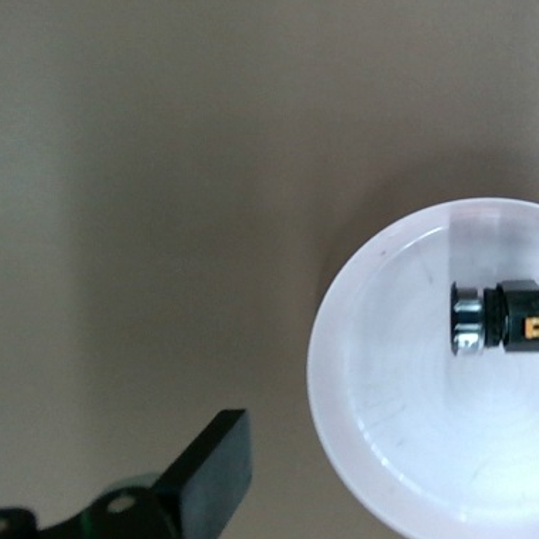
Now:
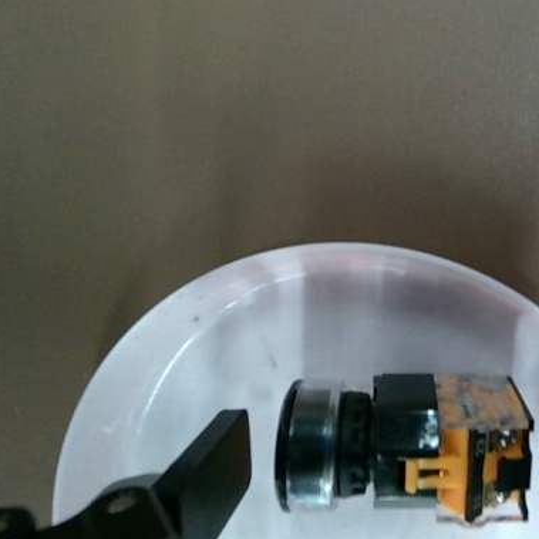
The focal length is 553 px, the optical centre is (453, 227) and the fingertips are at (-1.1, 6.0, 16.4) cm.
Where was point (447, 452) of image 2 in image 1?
out of view
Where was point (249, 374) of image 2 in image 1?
[416, 287]
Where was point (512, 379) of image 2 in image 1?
out of view
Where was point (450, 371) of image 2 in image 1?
out of view
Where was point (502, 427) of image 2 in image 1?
out of view
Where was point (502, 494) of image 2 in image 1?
out of view
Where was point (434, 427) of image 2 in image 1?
out of view
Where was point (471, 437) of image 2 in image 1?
out of view
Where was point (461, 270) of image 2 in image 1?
out of view
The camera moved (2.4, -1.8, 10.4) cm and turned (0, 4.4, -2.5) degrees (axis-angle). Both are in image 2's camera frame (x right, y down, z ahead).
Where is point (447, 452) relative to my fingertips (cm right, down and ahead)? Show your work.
In image 1: out of view, so can't triangulate
Depth: about 14.5 cm
Right of the camera = (x - centre x) * depth / focal length = (447 - 453) * 14.5 / 553 = -0.2 cm
Down from the camera = (y - centre y) * depth / focal length = (452 - 227) * 14.5 / 553 = 5.9 cm
From the fingertips = (right, down, depth) - fingertips = (-0.2, 5.9, 14.5) - (-1.1, 6.0, 16.4) = (0.9, -0.1, -1.9) cm
Between the fingers? yes
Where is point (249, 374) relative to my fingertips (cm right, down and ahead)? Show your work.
In image 1: (416, 287)
Lens distortion: small
With the camera's turn undone = (416, 287) rotated by (0, -4.4, 2.5) degrees = (370, 285)
Shift in x = 370 - 249 = 121 px
Pixels from centre = 370 - 453 = -83 px
Depth = (focal length * move right - pixels from centre * move ahead) / shift = (553 * 2.4 - (-83) * 10.4) / 121 = (1327.2 - (-863.2)) / 121 = 2190.4 / 121 = 18.1 cm
Right of the camera = (x - centre x) * depth / focal length = (249 - 453) * 18.1 / 553 = -6.7 cm
Down from the camera = (y - centre y) * depth / focal length = (374 - 227) * 18.1 / 553 = 4.8 cm
From the fingertips = (right, down, depth) - fingertips = (-6.7, 4.8, 18.1) - (-1.1, 6.0, 16.4) = (-5.6, -1.2, 1.7) cm
Between the fingers? no
